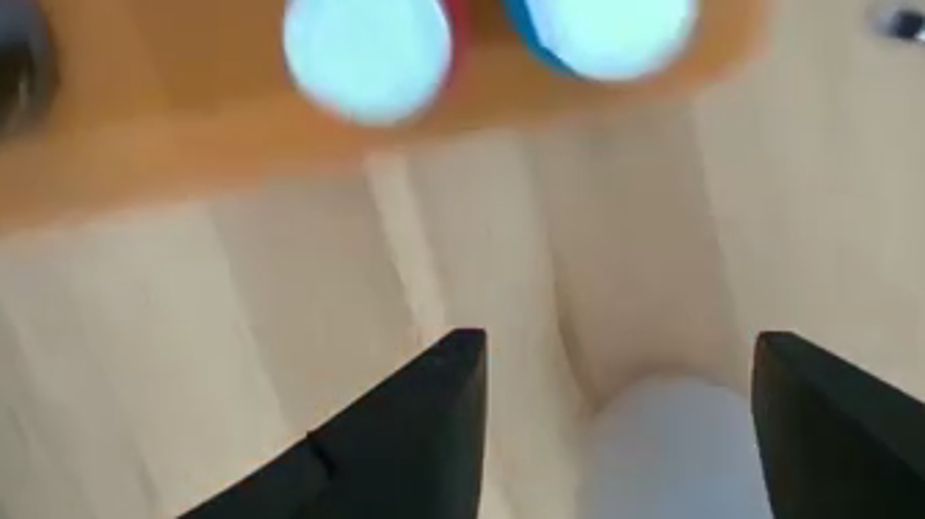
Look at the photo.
### What is the depth value of the small red paint pot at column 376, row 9? (in cm) Digits only.
14.3

### What move in the plane normal to the approach direction makes the tool tip face the small red paint pot head-on? (in cm) Digits only. Count right and up as positive.
-3.6, +3.7

